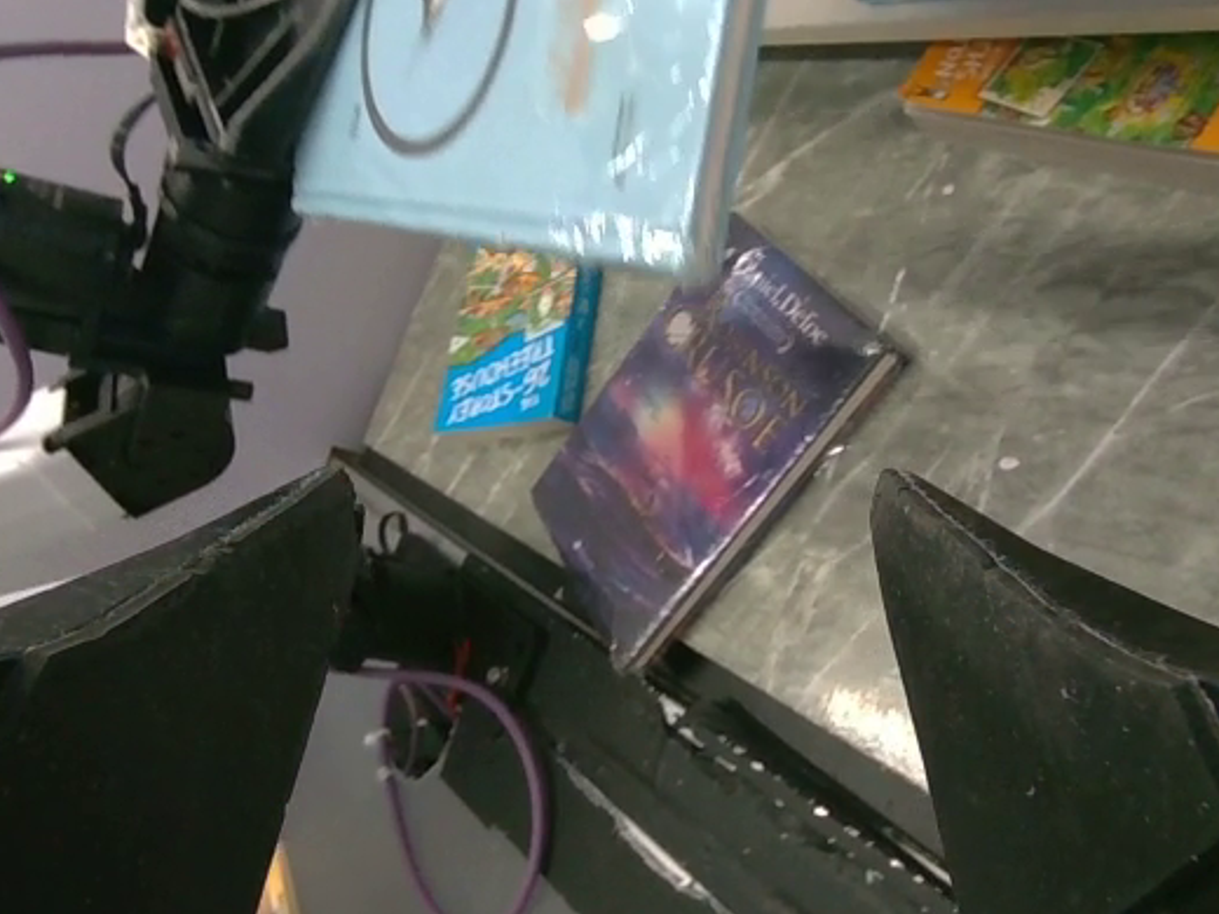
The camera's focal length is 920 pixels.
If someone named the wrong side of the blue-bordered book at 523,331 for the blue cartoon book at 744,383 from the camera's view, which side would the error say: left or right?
Left.
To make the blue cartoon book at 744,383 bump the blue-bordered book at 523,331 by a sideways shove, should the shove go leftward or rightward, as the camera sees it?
Leftward.
